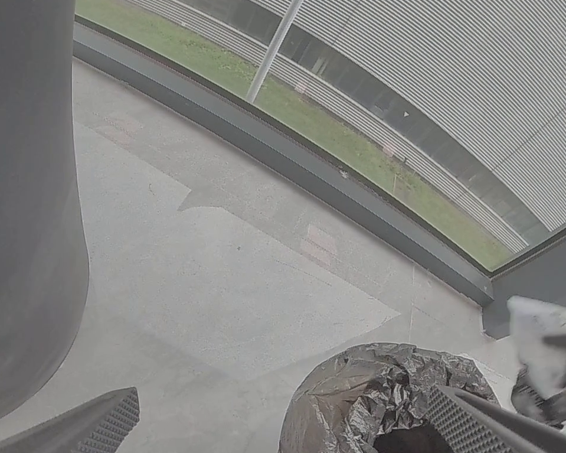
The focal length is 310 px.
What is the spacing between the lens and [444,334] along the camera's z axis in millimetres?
597

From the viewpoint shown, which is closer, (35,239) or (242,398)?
(35,239)

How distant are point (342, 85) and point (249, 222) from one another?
0.318m

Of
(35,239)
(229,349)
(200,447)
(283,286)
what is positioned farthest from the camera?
(283,286)

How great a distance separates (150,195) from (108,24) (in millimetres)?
476

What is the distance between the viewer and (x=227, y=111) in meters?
0.602

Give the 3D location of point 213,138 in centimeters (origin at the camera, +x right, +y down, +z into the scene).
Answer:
(-13.9, -17.9, 60.1)

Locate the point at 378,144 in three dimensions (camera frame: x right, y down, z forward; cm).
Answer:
(19.9, -17.1, 61.6)

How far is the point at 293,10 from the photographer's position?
48.8cm

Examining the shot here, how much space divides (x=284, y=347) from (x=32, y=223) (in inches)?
14.51

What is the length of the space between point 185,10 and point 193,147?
0.944ft

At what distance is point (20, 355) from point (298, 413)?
0.198 metres

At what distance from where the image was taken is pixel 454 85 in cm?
49.3

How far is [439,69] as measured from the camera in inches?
19.02

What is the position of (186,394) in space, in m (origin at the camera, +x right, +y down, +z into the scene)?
(-0.118, 0.205, 0.333)

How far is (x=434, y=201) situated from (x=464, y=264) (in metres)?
0.188

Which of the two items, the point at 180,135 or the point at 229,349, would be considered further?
the point at 180,135

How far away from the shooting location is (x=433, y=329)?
589mm

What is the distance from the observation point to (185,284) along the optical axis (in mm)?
413

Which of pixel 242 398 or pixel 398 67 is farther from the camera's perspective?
pixel 398 67

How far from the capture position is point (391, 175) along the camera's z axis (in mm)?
652

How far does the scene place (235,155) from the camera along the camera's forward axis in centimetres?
60.3

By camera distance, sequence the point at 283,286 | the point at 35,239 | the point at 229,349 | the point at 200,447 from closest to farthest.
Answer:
1. the point at 35,239
2. the point at 200,447
3. the point at 229,349
4. the point at 283,286
